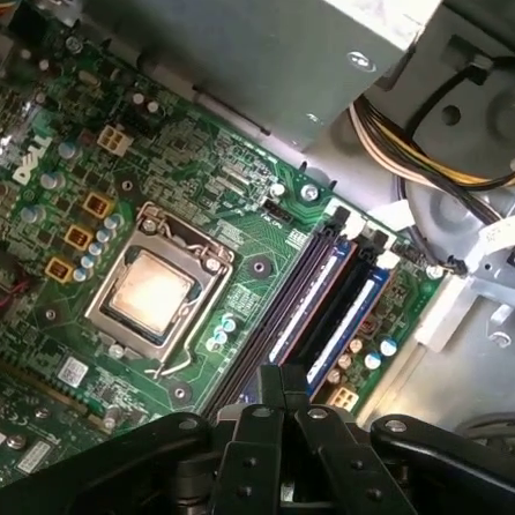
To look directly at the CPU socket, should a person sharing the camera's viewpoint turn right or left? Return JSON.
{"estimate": "left"}
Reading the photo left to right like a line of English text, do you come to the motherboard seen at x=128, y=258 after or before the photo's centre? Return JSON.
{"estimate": "before"}
